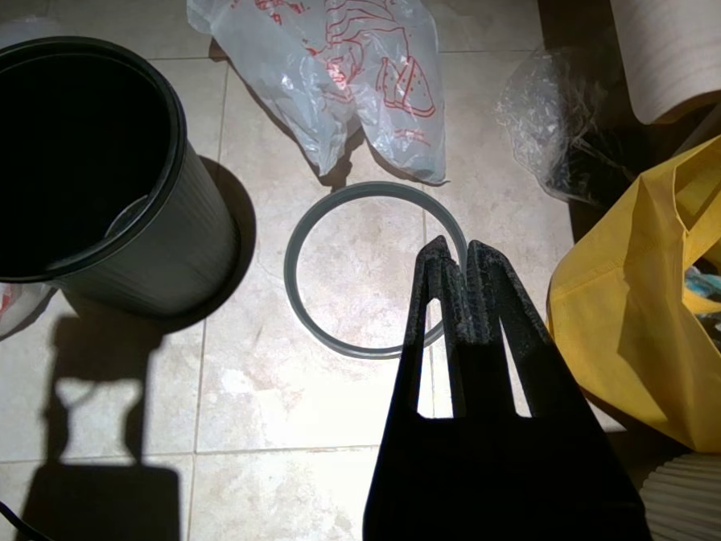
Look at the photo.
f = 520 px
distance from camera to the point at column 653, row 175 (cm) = 41.7
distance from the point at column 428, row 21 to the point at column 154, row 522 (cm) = 77.5
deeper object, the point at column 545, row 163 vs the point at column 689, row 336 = point at column 545, row 163
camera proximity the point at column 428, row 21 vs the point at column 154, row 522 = point at column 154, row 522
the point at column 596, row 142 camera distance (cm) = 69.5
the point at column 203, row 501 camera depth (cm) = 66.7
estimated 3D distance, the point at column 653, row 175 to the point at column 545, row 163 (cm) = 34.3
